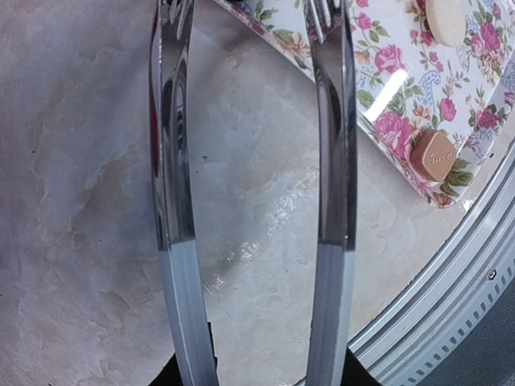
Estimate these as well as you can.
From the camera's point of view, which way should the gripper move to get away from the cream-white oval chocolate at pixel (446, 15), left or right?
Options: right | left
left
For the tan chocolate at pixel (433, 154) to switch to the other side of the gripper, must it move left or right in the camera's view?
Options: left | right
left
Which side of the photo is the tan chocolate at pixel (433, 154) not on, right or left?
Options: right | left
left
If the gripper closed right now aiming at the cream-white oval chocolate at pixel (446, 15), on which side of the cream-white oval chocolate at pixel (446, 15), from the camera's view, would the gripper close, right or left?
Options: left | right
left
